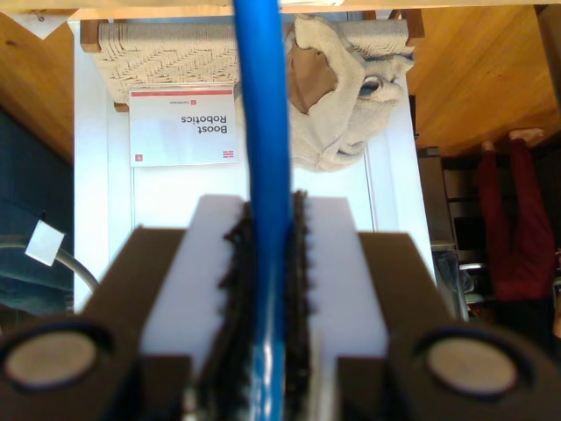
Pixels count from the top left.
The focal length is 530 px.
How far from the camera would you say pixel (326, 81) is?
approx. 1445 millimetres
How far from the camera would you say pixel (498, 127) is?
approx. 3329 millimetres
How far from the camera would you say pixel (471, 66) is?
approx. 2561 millimetres
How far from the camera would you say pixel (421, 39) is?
approx. 1390 millimetres
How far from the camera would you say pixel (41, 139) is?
approx. 2873 millimetres
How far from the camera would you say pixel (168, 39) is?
approx. 1320 millimetres
